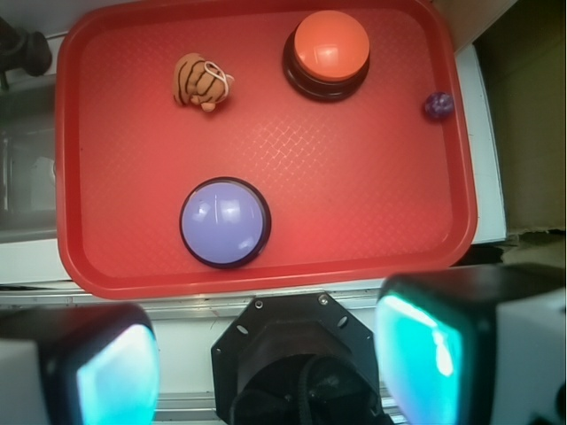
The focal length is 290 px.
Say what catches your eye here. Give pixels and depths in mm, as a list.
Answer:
- tiny purple ball [438, 105]: 278 mm
- lavender-blue button [223, 220]: 246 mm
- red tray [354, 204]: 290 mm
- orange button [328, 46]: 259 mm

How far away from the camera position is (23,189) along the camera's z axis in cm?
30.0

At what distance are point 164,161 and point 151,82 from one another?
84 mm

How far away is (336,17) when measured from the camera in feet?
0.853

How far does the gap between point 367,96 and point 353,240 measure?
0.488 ft

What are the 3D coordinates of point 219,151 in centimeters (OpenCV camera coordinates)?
(-5.0, -6.5, 29.1)

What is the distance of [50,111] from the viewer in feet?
0.980

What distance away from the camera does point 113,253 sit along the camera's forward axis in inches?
11.29

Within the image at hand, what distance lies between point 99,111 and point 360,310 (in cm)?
33.4

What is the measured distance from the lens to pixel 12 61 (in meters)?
0.270

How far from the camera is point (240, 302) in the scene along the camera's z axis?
289 millimetres

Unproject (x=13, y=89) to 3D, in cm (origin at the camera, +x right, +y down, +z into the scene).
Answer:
(-29.0, -14.4, 29.9)

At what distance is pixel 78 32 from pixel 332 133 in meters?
0.286

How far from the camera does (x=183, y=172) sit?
0.951 ft

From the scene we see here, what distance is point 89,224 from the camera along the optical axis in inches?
11.30
